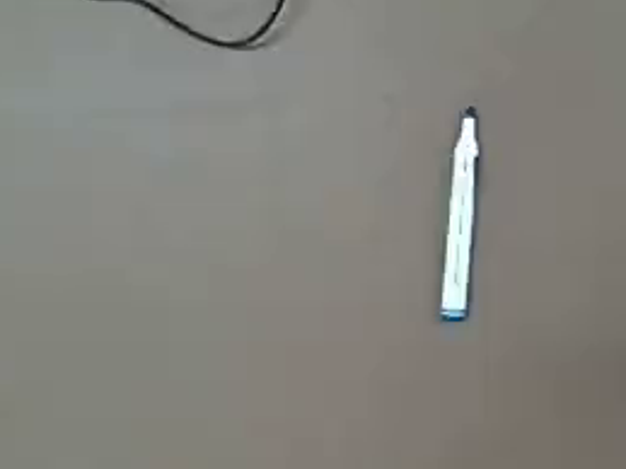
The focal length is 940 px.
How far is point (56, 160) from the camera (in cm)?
61.4
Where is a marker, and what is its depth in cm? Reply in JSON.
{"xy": [458, 218], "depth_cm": 60.1}
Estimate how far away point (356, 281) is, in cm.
61.5
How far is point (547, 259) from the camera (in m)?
0.608
